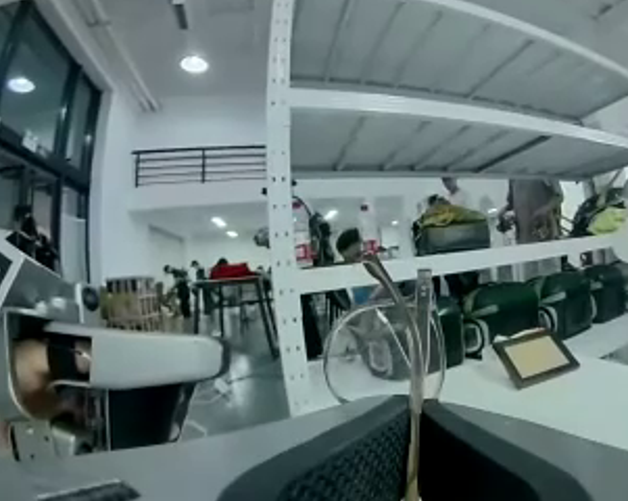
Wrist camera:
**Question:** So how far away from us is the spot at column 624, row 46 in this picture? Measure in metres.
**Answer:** 1.614 m.

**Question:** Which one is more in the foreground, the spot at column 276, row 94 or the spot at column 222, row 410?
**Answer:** The spot at column 276, row 94.

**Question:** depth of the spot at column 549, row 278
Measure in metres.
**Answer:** 0.975 m.

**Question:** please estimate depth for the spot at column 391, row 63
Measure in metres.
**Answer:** 1.148 m.

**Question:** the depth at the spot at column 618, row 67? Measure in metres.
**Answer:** 0.874 m.

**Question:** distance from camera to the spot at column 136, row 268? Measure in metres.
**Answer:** 5.816 m.

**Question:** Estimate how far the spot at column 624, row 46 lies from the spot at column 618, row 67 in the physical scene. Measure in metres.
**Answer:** 1.860 m.

